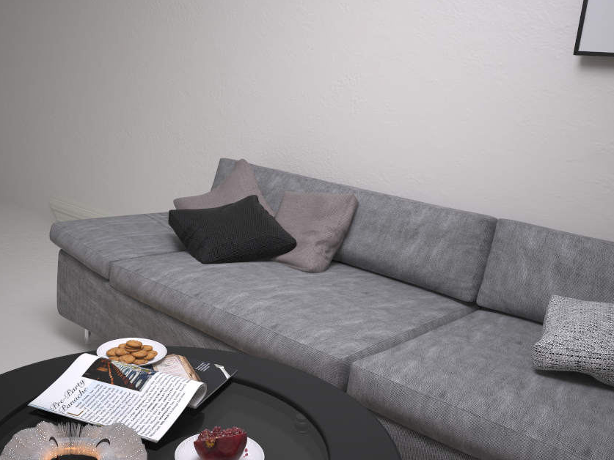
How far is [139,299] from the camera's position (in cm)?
232

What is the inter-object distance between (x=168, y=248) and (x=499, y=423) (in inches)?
62.5

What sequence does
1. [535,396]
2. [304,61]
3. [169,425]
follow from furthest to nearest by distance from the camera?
1. [304,61]
2. [535,396]
3. [169,425]

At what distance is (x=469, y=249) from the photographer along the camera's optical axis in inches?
92.8

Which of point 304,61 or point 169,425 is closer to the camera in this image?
point 169,425

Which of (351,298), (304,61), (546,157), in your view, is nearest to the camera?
(351,298)

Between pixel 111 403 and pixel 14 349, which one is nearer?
pixel 111 403

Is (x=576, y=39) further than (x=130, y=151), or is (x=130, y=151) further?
(x=130, y=151)

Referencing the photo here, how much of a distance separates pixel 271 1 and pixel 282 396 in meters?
2.38

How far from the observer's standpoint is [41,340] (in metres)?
2.74

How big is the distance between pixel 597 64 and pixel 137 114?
2.74 meters

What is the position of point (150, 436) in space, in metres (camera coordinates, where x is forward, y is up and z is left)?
(1.26, -0.40, 0.31)

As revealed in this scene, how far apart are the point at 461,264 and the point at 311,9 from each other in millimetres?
1520

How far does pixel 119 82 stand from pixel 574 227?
9.66 feet

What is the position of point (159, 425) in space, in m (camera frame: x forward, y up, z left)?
(1.29, -0.39, 0.29)

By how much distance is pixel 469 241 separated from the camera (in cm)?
235

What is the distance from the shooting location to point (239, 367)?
1.61 meters

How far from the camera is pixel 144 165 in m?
4.10

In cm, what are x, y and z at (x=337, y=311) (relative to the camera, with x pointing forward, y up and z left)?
(209, -26, -10)

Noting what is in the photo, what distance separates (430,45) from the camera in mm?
2769

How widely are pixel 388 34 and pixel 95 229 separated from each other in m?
1.52

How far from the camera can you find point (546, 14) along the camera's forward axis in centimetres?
245

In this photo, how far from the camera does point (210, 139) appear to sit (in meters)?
3.69
